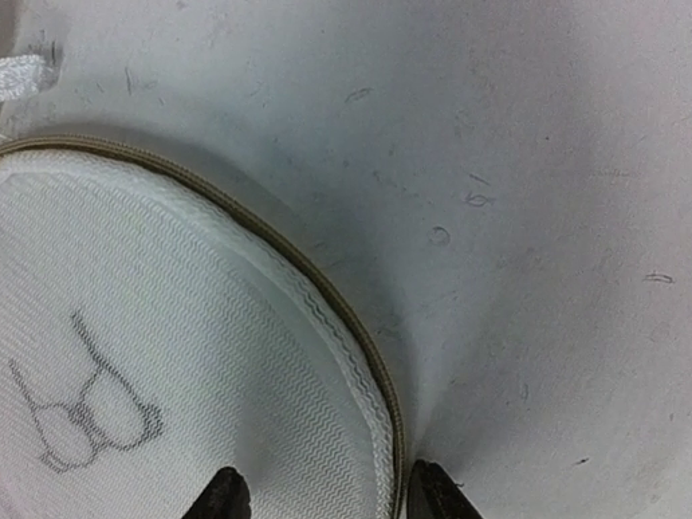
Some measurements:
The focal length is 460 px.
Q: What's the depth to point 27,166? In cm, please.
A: 9.5 cm or so.
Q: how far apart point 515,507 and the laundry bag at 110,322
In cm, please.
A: Approximately 10.7 cm.
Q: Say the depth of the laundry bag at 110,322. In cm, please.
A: It's about 10.2 cm away.
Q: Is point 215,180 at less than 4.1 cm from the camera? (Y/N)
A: N
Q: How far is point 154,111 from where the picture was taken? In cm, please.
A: About 9.1 cm from the camera.
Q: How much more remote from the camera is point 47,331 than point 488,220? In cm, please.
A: By about 2.2 cm.
